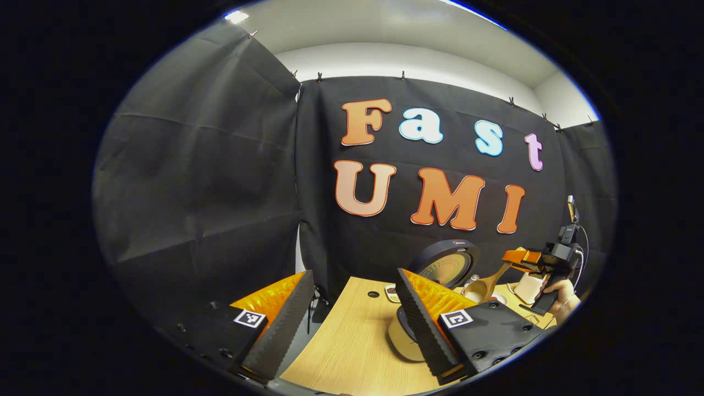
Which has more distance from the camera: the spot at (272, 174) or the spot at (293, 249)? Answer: The spot at (293, 249).
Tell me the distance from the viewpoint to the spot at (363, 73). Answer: Approximately 867 mm.
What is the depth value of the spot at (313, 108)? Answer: Approximately 954 mm.
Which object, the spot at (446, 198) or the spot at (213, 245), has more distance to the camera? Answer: The spot at (446, 198).
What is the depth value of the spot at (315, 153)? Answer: Approximately 980 mm.
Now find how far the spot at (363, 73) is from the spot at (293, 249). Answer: Approximately 1360 mm.
